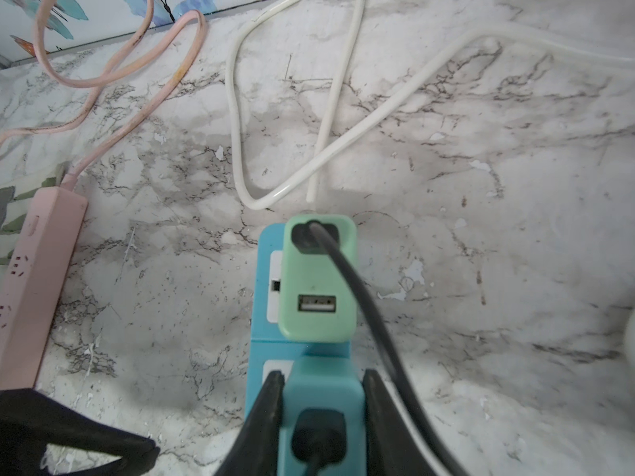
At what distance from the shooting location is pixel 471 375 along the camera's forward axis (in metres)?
0.13

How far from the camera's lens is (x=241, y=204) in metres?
0.21

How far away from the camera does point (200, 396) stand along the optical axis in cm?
17.9

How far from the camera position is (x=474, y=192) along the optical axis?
0.491 ft

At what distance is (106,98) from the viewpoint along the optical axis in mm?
315

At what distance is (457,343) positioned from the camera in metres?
0.14

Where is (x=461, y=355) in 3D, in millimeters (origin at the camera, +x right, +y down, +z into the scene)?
(72, 55, 134)

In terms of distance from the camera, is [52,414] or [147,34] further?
[147,34]

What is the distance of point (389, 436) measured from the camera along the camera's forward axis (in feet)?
0.22

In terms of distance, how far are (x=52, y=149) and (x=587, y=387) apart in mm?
527

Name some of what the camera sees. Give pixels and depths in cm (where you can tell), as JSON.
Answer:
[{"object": "green adapter", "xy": [318, 283]}, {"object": "teal adapter", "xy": [322, 396], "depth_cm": 7.8}, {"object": "pink power strip", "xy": [28, 288], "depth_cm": 23.3}]

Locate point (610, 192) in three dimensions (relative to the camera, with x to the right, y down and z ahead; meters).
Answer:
(0.141, -0.020, 0.129)

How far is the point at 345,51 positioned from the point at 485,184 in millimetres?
139

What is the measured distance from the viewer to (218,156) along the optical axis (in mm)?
226

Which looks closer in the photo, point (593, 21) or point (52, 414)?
point (52, 414)

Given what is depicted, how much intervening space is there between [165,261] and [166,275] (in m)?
0.01

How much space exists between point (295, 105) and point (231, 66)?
8.9 cm

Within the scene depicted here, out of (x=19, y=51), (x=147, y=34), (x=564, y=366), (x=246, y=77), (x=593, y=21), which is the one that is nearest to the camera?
(x=564, y=366)
